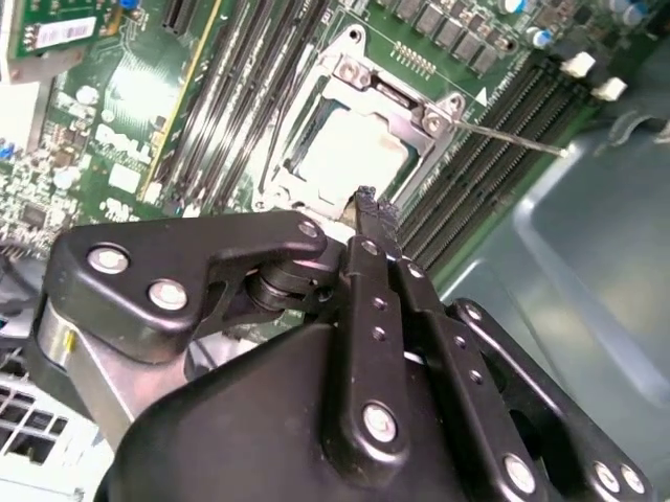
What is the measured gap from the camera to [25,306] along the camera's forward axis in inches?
9.08

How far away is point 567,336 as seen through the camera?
0.540 feet

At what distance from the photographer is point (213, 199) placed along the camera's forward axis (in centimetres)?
21.3

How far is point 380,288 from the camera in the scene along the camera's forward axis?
9.9 cm

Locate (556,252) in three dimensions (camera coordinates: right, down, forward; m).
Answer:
(0.103, 0.002, 0.190)

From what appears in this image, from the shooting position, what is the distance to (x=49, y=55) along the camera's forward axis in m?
0.14

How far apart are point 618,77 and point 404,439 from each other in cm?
20.7

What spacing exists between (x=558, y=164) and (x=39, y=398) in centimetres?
31.7

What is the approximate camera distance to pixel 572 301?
171 millimetres

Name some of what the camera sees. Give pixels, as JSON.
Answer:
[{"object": "thin metal locking lever", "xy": [513, 137]}]

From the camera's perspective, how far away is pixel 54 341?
0.238 feet

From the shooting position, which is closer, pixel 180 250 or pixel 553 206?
pixel 180 250

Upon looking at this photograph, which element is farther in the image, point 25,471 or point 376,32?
point 25,471

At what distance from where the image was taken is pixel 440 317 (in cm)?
10.0

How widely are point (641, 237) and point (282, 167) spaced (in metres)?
0.15

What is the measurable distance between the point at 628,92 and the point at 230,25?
0.592 feet

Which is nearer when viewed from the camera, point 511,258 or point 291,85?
point 291,85

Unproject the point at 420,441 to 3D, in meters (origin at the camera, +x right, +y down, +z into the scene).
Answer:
(0.015, 0.033, 0.071)
